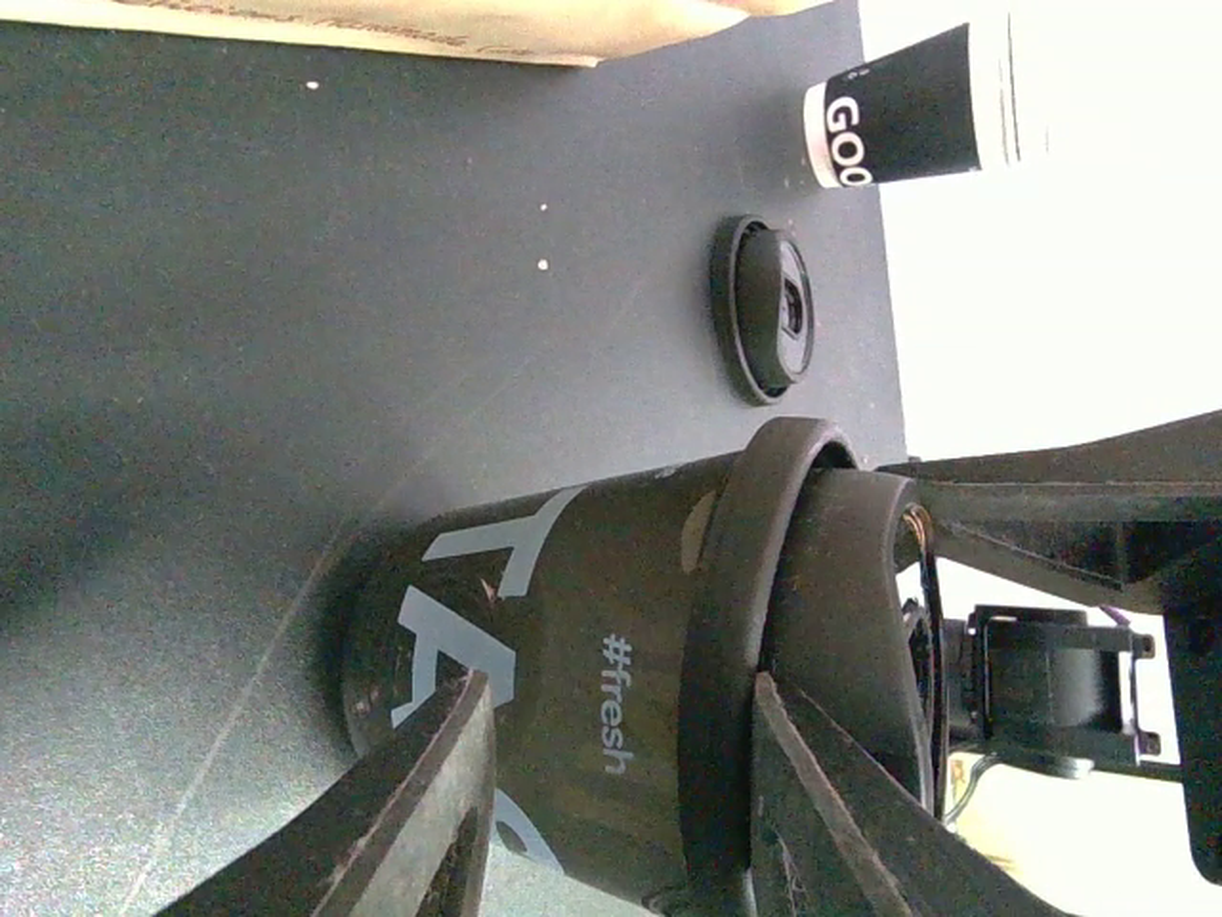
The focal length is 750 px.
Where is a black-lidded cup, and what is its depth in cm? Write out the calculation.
Pixel: (936, 106)
Endpoints: (898, 51), (938, 175)
Apparent size = √((938 − 898)² + (175 − 51)²) = 130 px
Real size ≈ 7.1 cm
Distance from the camera = focal length × real size / apparent size = 750 × 7.1 / 130 = 41.0 cm
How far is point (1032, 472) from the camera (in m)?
0.124
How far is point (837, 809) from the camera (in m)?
0.061
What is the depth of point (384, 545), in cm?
16.4
